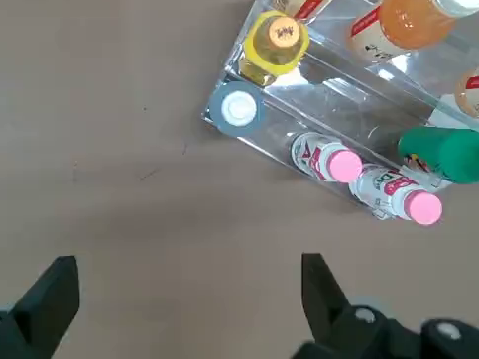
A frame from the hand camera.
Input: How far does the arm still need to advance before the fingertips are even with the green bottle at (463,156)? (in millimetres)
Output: Approximately 265 mm
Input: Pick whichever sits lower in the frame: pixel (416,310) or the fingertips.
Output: Pixel (416,310)
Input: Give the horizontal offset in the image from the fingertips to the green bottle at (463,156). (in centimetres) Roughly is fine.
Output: Right 28 cm
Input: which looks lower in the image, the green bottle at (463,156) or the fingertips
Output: The fingertips
